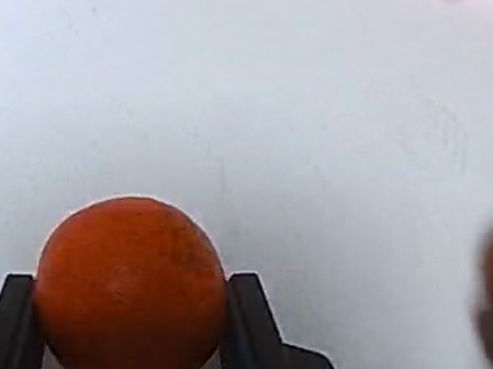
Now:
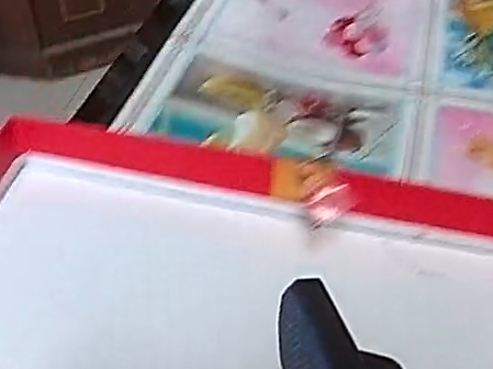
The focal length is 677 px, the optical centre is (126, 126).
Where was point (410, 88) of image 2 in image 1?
out of view
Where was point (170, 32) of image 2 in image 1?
out of view
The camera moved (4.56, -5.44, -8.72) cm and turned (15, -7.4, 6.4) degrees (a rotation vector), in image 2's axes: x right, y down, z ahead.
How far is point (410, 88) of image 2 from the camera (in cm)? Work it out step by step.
In image 1: out of view, so can't triangulate
Depth by eye ≈ 36.0 cm
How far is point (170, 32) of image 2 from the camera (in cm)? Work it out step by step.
In image 1: out of view, so can't triangulate
Depth by eye ≈ 42.9 cm
